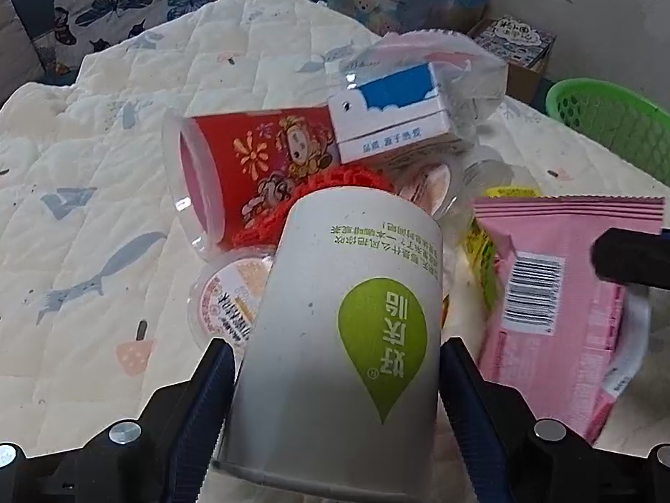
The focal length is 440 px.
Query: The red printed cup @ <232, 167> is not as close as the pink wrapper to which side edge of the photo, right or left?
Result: Right.
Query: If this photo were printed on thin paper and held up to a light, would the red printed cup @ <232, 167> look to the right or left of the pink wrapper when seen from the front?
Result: Left.
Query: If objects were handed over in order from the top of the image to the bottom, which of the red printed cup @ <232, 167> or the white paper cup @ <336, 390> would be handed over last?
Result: The white paper cup.
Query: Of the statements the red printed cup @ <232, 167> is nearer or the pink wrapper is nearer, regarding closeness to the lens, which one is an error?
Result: The red printed cup is nearer.
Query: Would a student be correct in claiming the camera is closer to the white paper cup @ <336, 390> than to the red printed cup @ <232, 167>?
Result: Yes.
